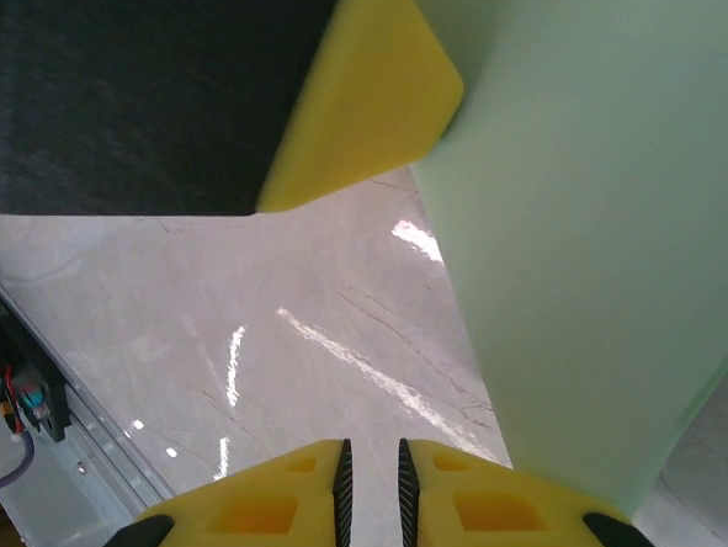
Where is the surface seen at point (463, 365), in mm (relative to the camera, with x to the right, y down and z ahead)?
(22, 21, 107)

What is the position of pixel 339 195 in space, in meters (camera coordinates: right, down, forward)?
(-0.006, -0.019, 0.116)

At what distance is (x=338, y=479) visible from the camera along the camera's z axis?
0.253 feet

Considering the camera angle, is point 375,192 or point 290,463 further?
point 375,192

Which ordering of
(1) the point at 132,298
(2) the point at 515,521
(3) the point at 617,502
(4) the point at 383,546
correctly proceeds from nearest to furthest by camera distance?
(2) the point at 515,521
(3) the point at 617,502
(4) the point at 383,546
(1) the point at 132,298

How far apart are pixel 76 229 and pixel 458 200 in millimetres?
204

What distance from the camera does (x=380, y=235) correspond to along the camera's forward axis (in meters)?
0.112

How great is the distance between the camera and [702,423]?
0.079m

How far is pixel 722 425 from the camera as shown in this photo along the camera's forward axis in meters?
0.077

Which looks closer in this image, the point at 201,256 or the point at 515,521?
the point at 515,521

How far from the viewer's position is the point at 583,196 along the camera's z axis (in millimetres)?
80

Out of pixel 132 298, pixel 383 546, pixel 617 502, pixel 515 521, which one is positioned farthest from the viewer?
pixel 132 298

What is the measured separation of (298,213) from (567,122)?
70mm

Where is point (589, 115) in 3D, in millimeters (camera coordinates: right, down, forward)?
(36, -25, 76)

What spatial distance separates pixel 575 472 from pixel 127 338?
0.674ft

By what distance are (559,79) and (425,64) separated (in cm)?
2.4

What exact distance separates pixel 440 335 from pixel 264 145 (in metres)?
0.064

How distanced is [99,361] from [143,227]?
0.402 ft

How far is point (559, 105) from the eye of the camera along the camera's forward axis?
0.079 m

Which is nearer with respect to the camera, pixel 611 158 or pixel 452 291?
pixel 611 158

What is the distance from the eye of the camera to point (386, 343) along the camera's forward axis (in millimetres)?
121

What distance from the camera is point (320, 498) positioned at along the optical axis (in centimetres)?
6.7

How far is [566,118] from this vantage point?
79 millimetres
